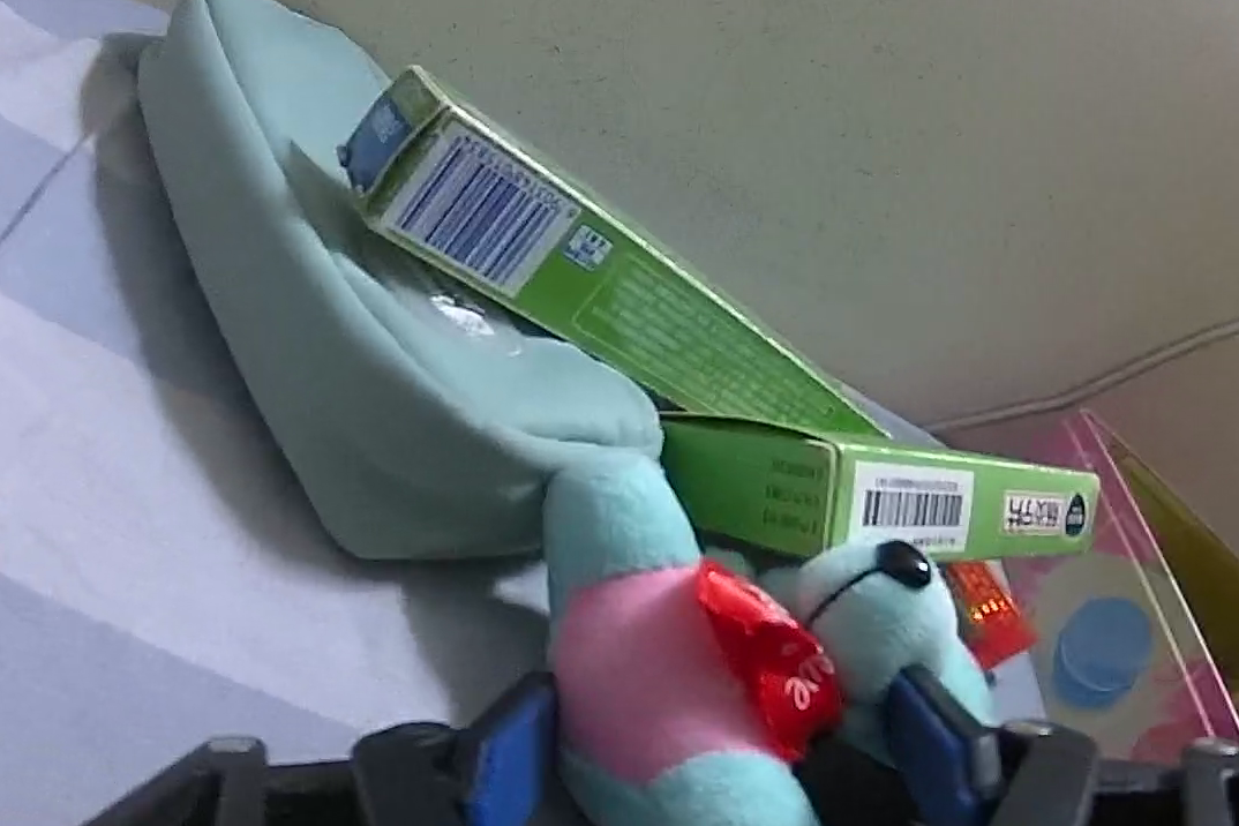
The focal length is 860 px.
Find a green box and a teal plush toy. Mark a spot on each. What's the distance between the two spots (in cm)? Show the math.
Green box: pixel (444, 184), depth ≈ 14.7 cm
Teal plush toy: pixel (688, 684), depth ≈ 13.0 cm
Difference in the image plane ≈ 10.1 cm
Depth difference = 14.7 - 13.0 = 1.7 cm
Distance = √(difference in the image plane² + depth difference²) = √(10.1² + 1.7²) = 10.2 cm
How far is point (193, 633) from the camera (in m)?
0.123
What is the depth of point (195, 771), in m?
0.082
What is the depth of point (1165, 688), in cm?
26.3
